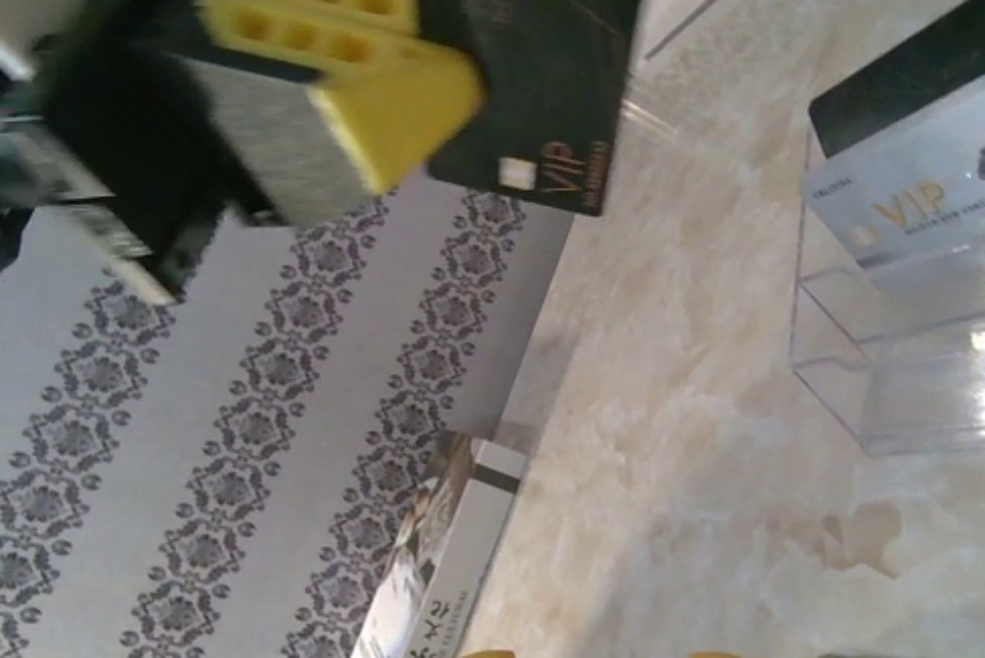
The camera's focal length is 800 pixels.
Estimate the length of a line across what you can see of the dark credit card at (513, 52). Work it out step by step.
Real size: about 5.1 cm
Edges: (421, 35), (626, 73)
Size in pixels = sqrt((626 - 421)^2 + (73 - 35)^2) = 208 px
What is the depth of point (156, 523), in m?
0.705
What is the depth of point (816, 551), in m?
0.310
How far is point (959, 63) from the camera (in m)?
0.245
